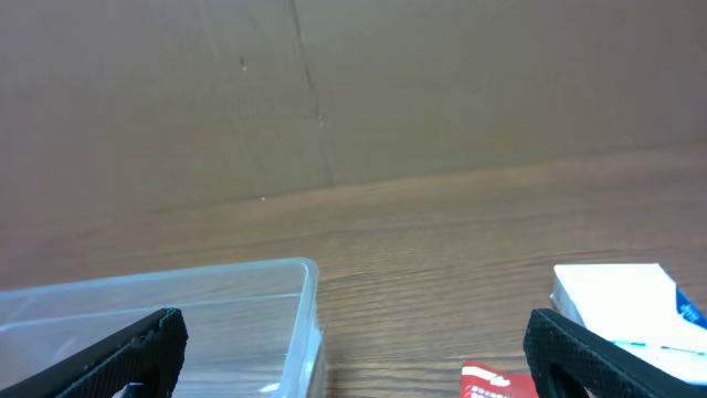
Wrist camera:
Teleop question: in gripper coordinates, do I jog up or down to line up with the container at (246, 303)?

down

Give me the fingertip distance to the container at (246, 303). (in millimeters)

224

